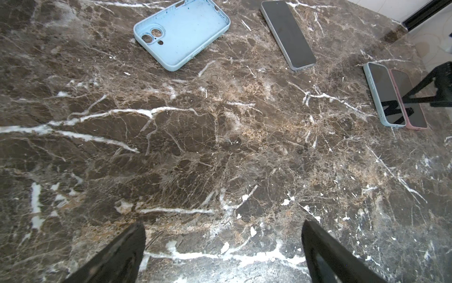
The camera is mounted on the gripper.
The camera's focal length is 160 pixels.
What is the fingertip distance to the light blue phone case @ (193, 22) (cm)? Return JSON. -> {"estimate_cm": 28.8}
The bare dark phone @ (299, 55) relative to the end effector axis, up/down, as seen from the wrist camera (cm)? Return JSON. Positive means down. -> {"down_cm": -9.0}
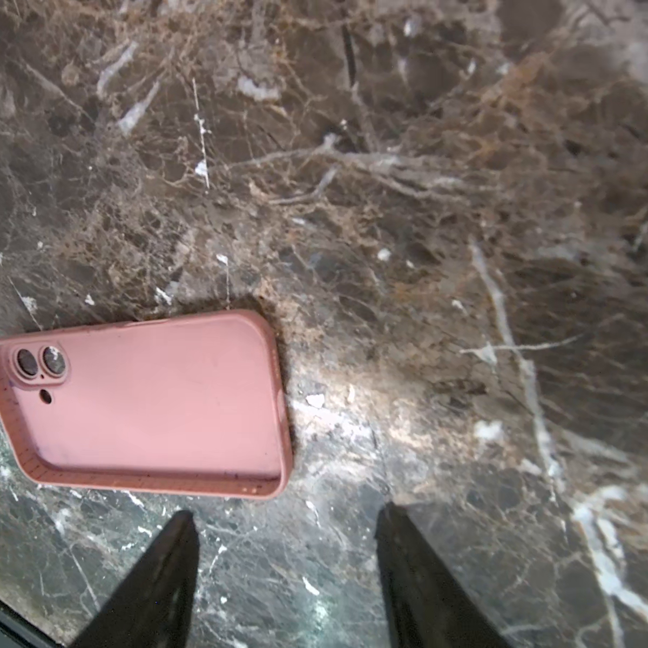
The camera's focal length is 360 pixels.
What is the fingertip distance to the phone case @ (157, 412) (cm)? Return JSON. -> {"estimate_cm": 9.4}
